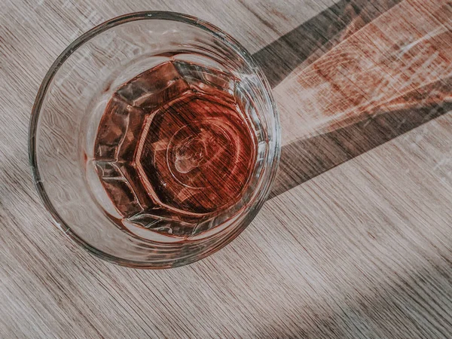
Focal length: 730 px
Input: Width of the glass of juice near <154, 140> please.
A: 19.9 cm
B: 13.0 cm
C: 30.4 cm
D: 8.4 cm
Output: D: 8.4 cm
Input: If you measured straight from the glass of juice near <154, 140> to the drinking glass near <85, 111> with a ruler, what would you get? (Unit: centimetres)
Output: 2.8 cm
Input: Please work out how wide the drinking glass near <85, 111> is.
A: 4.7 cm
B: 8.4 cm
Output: B: 8.4 cm
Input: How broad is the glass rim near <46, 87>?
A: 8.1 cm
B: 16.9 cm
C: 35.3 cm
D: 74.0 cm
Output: A: 8.1 cm
